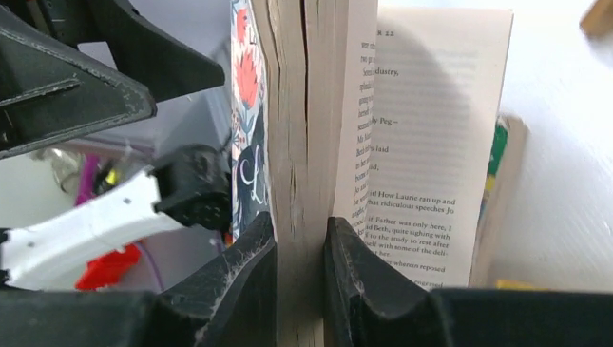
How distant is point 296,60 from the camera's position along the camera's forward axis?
0.104 meters

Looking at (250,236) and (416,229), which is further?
(416,229)

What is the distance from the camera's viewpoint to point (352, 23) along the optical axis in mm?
123

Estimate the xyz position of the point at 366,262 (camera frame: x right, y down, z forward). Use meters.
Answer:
(0.014, 0.021, 0.094)

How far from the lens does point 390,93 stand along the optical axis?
0.175 meters

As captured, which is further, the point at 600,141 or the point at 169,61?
the point at 600,141

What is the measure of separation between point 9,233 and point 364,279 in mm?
527

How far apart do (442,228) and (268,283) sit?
11.6 centimetres

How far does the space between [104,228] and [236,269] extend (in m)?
0.421

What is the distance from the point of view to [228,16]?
645mm

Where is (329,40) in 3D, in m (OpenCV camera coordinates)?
(0.006, -0.036, 0.110)

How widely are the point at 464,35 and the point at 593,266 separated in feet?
0.761

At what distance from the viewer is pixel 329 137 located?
0.117 m

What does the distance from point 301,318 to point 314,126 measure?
0.181ft

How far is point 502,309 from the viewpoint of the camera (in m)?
0.032

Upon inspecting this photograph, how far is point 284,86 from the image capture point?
0.340 feet

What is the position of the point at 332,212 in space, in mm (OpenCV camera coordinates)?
(8, 12, 127)

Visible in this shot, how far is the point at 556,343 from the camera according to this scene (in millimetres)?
31

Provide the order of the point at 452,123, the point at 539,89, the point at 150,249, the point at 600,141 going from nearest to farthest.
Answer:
the point at 452,123 → the point at 600,141 → the point at 539,89 → the point at 150,249

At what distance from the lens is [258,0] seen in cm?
9.7

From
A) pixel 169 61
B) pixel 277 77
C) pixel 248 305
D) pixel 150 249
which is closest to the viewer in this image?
pixel 248 305

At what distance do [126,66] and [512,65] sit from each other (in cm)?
31.7

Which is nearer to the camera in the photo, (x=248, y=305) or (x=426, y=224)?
(x=248, y=305)
